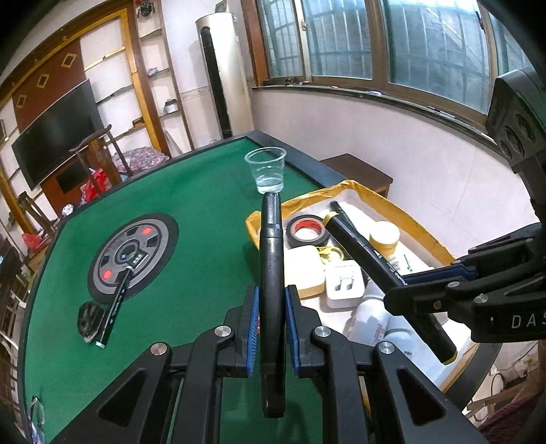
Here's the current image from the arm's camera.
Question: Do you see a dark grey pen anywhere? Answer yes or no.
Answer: Yes

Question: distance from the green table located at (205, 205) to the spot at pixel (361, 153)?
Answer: 100 centimetres

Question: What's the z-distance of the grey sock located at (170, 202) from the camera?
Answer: Can't see any grey sock

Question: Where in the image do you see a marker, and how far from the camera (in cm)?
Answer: (369, 253), 13 centimetres

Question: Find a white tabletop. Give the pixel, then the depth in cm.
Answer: Not in view

